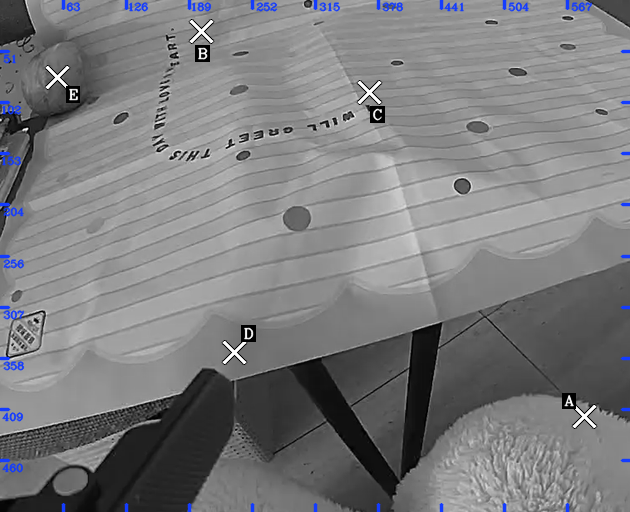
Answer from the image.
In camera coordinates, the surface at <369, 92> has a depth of 35cm.
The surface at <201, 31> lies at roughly 49cm from the camera.
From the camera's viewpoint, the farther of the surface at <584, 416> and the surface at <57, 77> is the surface at <57, 77>.
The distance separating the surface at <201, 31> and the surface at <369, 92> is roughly 24cm.
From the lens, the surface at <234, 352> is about 26cm away.
